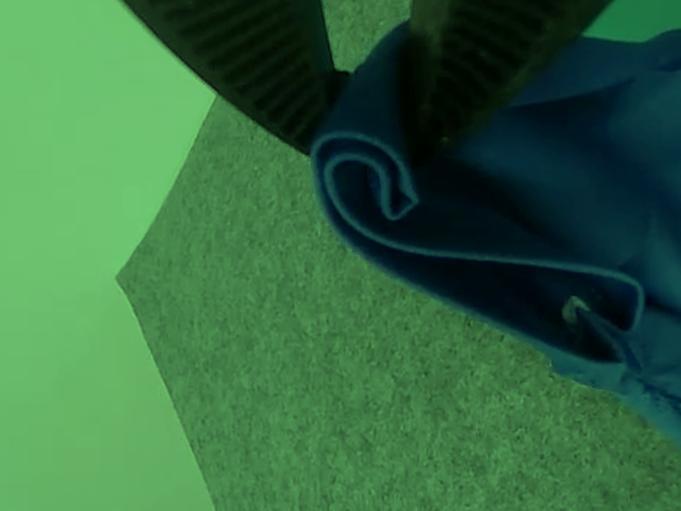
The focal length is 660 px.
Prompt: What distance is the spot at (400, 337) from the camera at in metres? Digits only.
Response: 0.346

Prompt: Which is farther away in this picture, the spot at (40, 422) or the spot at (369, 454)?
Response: spot at (40, 422)

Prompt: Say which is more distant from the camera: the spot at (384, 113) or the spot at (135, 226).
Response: spot at (135, 226)

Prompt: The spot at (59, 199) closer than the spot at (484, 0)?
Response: No

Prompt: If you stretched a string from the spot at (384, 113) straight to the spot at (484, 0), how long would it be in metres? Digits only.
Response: 0.033

